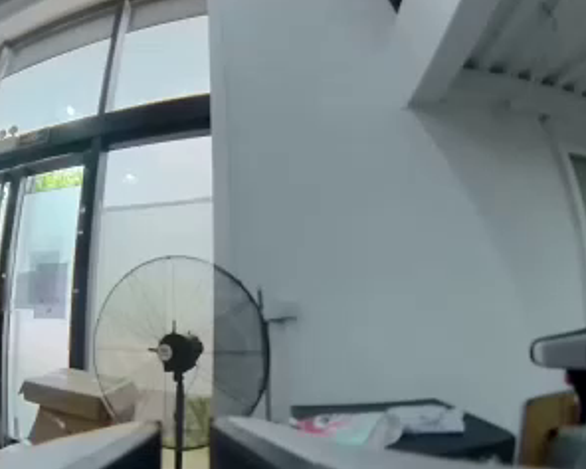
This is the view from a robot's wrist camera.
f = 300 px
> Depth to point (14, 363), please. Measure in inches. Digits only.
55.3
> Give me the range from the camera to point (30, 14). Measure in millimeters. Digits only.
2096
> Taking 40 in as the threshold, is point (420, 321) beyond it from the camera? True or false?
true
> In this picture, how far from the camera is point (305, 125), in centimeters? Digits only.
171.2
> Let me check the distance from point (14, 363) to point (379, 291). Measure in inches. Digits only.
97.9
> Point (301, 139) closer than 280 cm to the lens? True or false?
true
